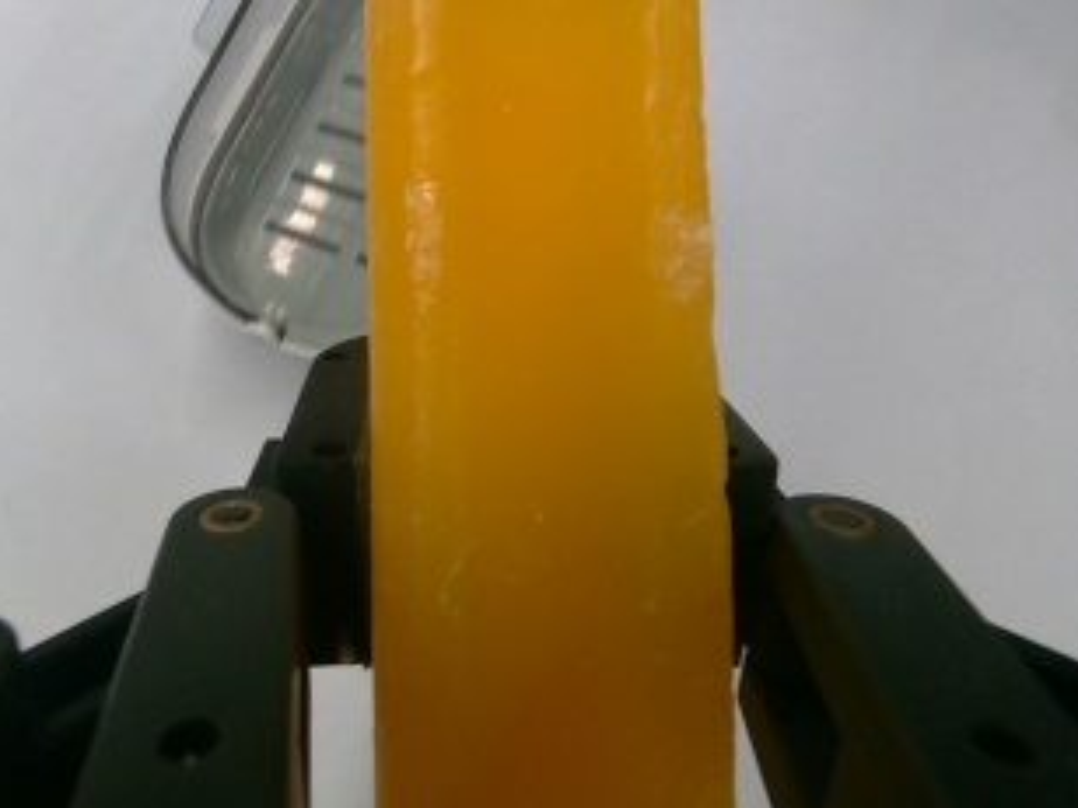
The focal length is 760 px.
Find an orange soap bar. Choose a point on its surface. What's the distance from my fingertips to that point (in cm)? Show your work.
Where the fingertips would meet: at (478, 387), depth ≈ 10.8 cm
Orange soap bar: at (554, 568), depth ≈ 7.2 cm
Forward = object depth - fingertip depth = 7.2 - 10.8 = -3.6 cm
Right of the fingertips ≈ 0.6 cm
Down from the fingertips ≈ 1.9 cm
Straight-line distance = √(forward² + right² + down²) = √((-3.6)² + 0.6² + 1.9²) = 4.1 cm
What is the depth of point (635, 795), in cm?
7.2
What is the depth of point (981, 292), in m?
0.238
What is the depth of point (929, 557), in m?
0.070
